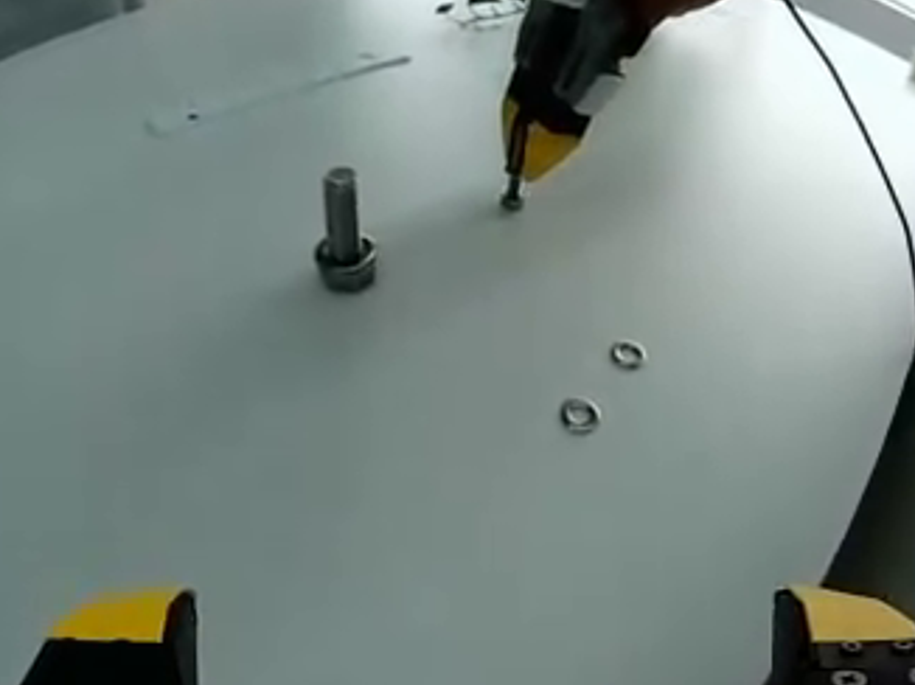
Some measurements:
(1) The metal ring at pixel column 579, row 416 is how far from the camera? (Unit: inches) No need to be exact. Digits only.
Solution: 11
